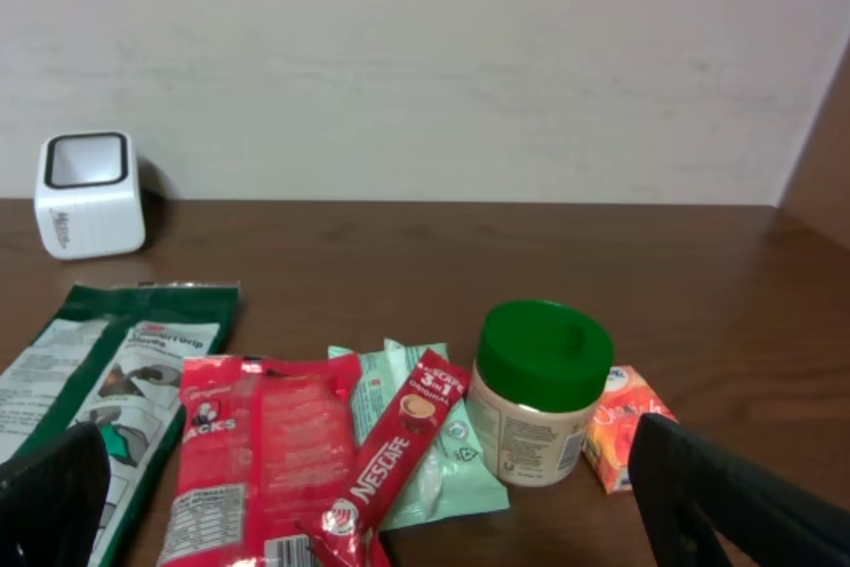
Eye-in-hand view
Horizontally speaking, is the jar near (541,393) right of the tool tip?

Yes.

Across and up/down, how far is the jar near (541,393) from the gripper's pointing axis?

Right by 3.4 in, down by 3.2 in.

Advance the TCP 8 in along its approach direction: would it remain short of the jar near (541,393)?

No.

